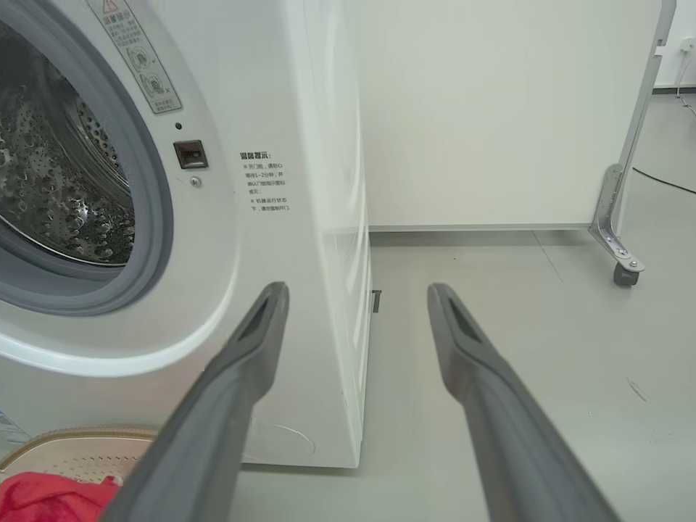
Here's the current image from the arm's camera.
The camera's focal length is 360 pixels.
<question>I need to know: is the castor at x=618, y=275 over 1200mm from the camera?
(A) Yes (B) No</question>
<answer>B</answer>
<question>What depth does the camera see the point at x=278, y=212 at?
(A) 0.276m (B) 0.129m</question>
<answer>A</answer>
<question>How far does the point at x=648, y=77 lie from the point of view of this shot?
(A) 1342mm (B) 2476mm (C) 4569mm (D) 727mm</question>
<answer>D</answer>
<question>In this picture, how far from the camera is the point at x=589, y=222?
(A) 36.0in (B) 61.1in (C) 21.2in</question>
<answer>A</answer>
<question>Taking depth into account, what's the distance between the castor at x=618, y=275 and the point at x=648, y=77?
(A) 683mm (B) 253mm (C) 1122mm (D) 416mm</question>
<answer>D</answer>
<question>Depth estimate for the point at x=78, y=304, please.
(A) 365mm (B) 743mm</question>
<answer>A</answer>
